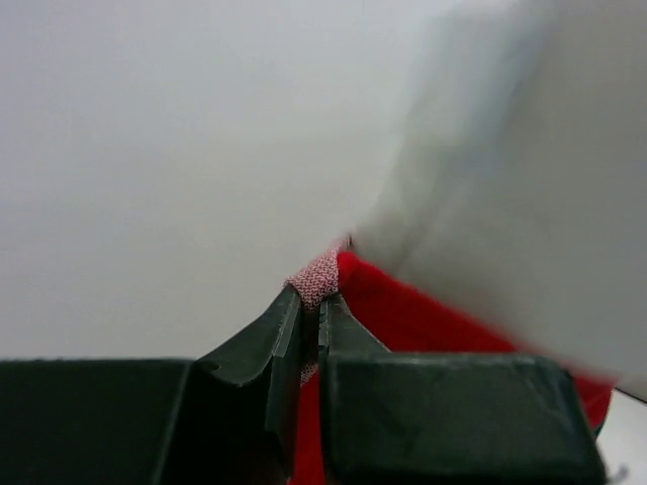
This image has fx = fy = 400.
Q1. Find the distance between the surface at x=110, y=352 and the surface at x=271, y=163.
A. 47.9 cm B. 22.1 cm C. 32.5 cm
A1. C

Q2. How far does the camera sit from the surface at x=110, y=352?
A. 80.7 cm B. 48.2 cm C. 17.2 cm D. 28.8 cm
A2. B

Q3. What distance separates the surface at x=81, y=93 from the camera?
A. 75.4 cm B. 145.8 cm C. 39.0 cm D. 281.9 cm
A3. C

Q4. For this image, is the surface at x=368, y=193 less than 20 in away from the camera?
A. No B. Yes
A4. A

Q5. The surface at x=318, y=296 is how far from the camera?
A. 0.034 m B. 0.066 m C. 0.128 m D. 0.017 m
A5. C

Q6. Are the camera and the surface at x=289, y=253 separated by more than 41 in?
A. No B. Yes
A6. A

